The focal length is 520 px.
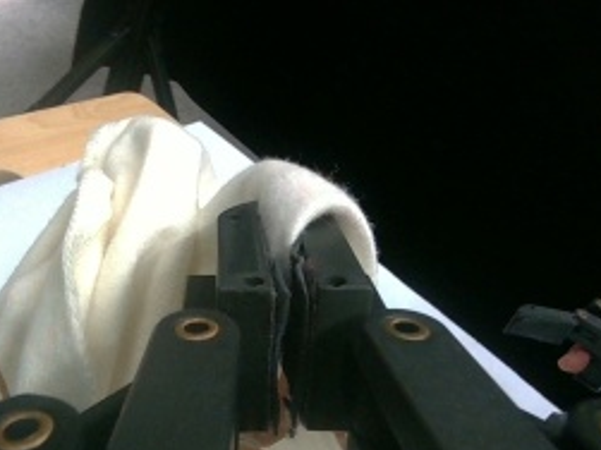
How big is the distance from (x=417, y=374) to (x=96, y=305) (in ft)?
0.247

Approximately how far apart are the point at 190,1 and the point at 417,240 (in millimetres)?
826

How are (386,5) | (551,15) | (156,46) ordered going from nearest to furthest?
(551,15), (386,5), (156,46)

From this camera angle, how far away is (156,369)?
0.062 m

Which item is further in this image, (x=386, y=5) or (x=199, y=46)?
(x=199, y=46)

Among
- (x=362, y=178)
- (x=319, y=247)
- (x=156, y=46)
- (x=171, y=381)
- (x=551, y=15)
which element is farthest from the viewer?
(x=156, y=46)

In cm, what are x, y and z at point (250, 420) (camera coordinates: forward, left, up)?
(8.1, 0.8, -3.1)

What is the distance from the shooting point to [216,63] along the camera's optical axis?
4.235 ft

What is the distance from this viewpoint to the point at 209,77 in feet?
4.339

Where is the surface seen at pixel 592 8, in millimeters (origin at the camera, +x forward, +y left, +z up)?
(791, -401, 302)

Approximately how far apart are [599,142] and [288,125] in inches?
22.76

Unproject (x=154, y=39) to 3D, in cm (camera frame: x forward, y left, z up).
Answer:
(142.8, 41.3, 52.5)

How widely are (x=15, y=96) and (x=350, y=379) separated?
1.647 m

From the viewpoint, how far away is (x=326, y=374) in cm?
8.2

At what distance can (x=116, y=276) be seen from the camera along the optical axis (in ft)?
0.374

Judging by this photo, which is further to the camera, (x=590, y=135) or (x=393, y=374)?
(x=590, y=135)

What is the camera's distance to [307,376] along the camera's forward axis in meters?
0.082

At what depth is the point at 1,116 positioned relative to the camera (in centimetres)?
135.1

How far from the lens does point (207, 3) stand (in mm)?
1257

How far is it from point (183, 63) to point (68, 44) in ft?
2.171

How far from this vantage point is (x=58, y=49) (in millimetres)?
1730

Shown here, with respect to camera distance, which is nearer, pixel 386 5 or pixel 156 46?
pixel 386 5
